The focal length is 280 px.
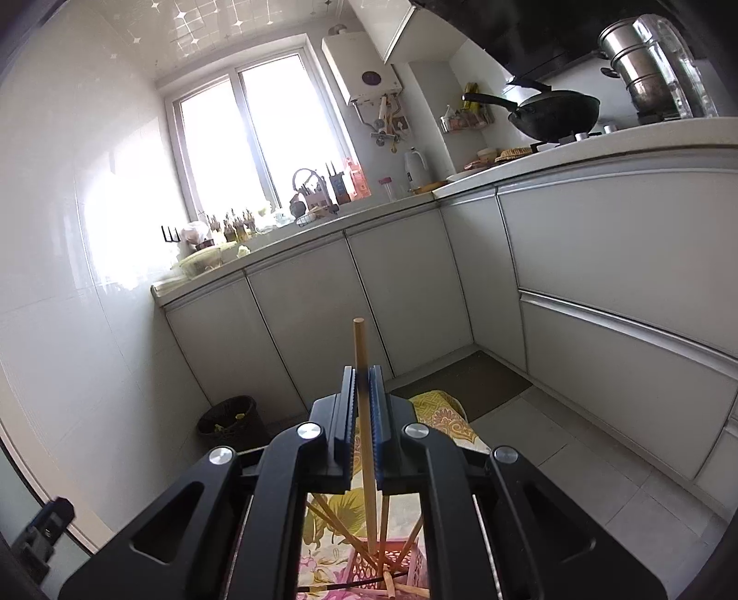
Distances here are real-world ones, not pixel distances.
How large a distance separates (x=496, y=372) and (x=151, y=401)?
1305mm

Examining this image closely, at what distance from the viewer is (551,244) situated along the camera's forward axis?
1.906 feet

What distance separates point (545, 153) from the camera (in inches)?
17.58

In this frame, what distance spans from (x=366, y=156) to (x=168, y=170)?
1.223 meters

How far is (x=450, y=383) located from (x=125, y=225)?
4.934ft

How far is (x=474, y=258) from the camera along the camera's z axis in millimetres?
985

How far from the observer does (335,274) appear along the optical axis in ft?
3.467

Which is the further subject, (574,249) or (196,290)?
(196,290)

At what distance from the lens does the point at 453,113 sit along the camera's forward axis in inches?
44.62

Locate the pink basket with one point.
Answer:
(369, 561)

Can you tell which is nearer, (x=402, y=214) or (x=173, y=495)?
(x=173, y=495)

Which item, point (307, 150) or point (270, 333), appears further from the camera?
point (307, 150)

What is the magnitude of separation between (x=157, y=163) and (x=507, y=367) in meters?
2.074

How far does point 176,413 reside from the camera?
79.3 centimetres

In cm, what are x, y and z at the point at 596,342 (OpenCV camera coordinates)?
(56.1, 8.7, 51.4)

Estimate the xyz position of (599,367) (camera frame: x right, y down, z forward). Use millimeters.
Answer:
(589, 153, 518)

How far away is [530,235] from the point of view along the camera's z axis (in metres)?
0.644

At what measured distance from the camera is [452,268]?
1.143 metres
